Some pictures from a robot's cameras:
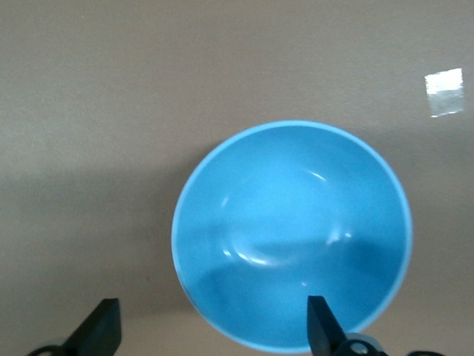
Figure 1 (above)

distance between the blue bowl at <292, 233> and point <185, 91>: 5 inches.
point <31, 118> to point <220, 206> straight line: 6 inches.
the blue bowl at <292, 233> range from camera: 9 inches.
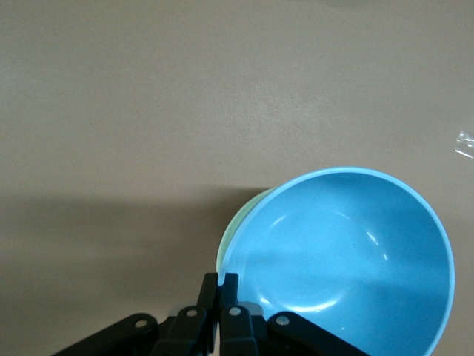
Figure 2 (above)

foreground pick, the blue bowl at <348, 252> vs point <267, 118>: The blue bowl at <348, 252>.
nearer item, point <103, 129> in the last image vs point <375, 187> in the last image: Point <375, 187> in the last image.
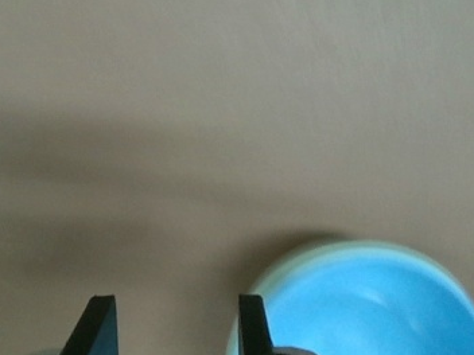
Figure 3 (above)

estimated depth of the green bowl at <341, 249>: 12 inches.
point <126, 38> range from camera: 11 inches.
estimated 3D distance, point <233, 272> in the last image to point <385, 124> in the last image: 5 inches.
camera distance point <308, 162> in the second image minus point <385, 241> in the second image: 4 inches.
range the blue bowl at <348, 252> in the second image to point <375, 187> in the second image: 2 inches.
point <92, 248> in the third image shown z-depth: 12 inches.
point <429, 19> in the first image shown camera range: 9 inches.
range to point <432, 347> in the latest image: 12 inches.
